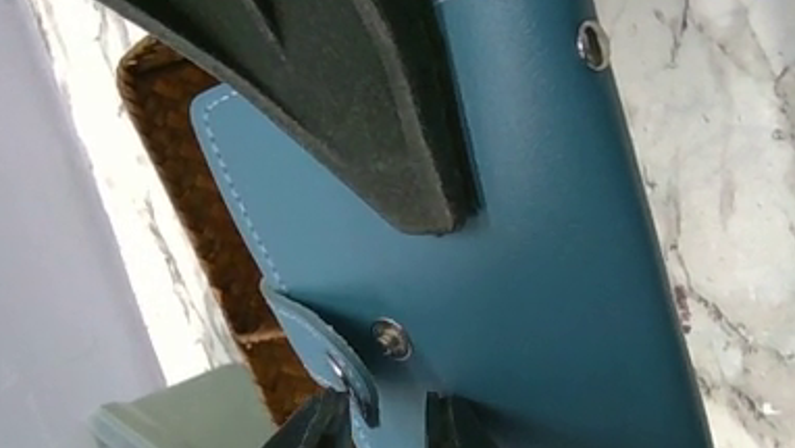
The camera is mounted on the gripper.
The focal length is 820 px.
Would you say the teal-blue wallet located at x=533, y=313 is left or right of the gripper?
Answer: right
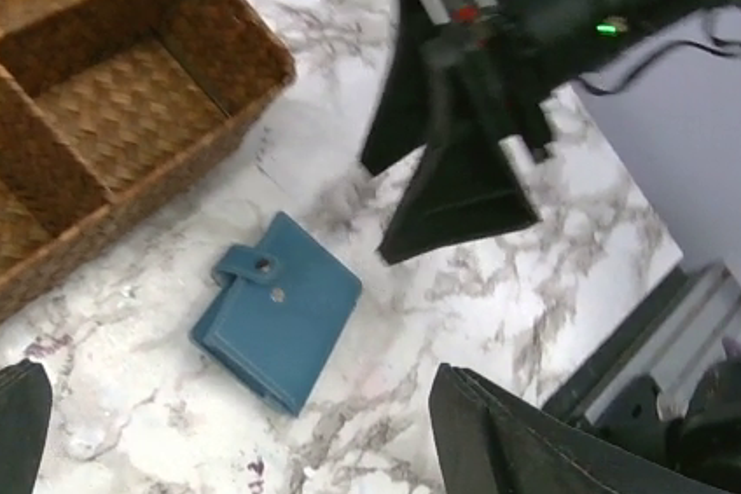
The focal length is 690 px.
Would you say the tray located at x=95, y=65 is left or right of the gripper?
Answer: left
